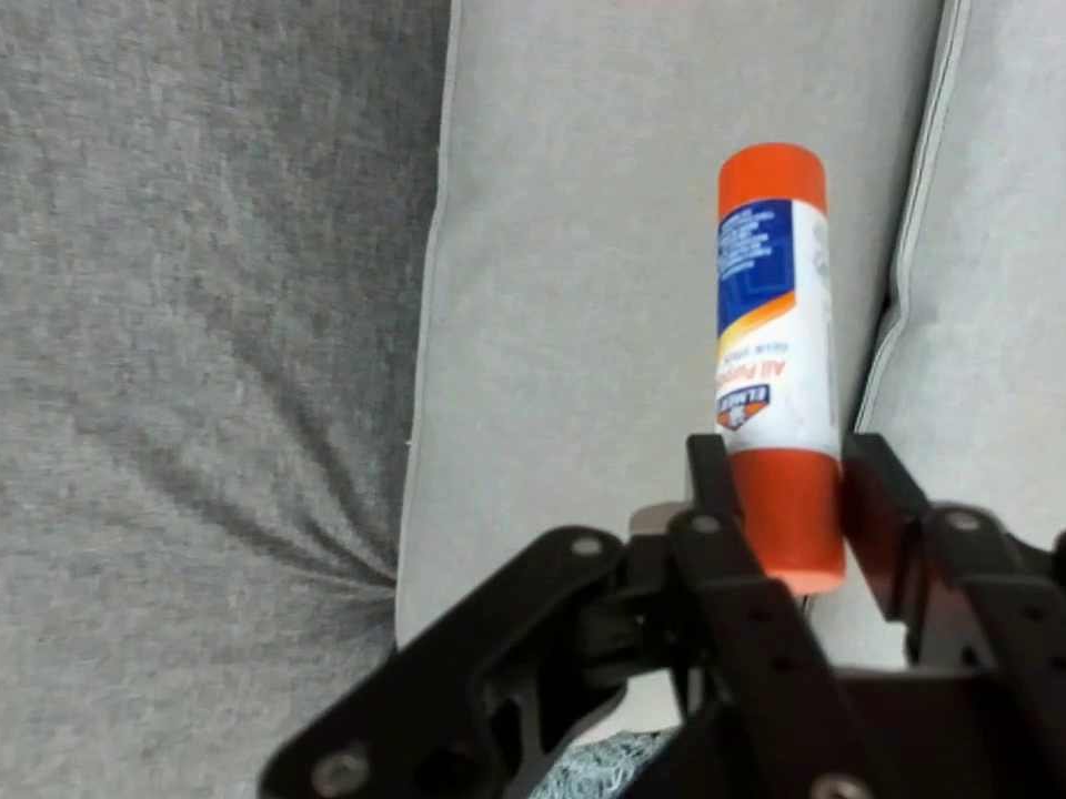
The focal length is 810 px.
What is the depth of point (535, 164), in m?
0.432
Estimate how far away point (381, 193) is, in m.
0.587
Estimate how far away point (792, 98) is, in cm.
43.8
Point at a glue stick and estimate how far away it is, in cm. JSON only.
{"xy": [780, 425], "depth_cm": 16.5}
